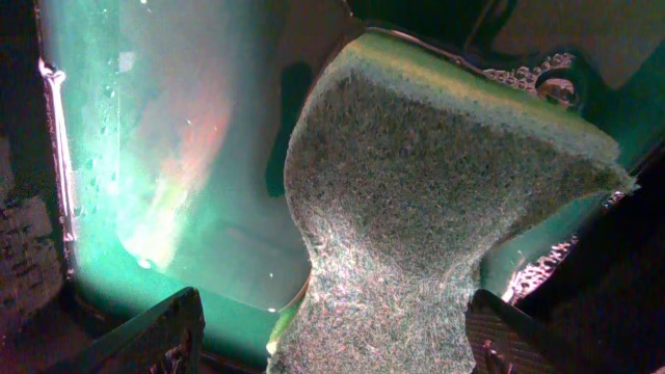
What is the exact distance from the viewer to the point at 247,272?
0.137 metres

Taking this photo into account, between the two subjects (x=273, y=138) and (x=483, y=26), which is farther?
(x=273, y=138)

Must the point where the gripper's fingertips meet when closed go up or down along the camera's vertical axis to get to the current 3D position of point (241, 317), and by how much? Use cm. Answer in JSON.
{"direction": "down", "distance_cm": 2.5}

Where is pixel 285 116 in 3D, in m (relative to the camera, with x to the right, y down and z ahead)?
(-0.015, -0.021, 0.100)

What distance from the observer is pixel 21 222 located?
0.114 metres

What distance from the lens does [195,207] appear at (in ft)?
0.404

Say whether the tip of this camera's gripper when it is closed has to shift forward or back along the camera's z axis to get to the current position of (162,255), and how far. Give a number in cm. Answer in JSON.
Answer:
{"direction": "forward", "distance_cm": 4.3}

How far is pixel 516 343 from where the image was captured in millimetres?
71

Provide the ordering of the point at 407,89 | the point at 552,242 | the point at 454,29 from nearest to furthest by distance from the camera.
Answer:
the point at 407,89 → the point at 454,29 → the point at 552,242

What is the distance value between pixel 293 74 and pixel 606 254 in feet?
0.342

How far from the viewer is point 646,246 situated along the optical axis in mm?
93

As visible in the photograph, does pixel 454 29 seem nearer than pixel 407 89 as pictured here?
No

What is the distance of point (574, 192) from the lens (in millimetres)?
66

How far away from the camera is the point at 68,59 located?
0.326 ft

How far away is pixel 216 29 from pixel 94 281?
0.131 metres

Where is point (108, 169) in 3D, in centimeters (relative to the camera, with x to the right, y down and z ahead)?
(-8.1, -0.6, 11.9)

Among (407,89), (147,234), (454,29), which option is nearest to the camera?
(407,89)

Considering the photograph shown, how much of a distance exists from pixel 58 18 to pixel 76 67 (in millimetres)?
13

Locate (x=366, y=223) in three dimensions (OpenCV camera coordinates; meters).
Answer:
(0.007, 0.009, 0.079)

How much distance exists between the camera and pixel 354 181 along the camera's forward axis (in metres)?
0.074

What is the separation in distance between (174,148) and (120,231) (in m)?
0.051

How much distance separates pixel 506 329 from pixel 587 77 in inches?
2.56

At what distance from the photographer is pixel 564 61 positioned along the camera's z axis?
8.3cm

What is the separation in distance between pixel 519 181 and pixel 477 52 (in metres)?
0.038

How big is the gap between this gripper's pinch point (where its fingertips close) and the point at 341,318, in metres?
0.008

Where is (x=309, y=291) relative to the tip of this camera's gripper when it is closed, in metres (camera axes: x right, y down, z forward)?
(-0.007, -0.002, 0.007)

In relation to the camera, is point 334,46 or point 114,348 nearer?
point 114,348
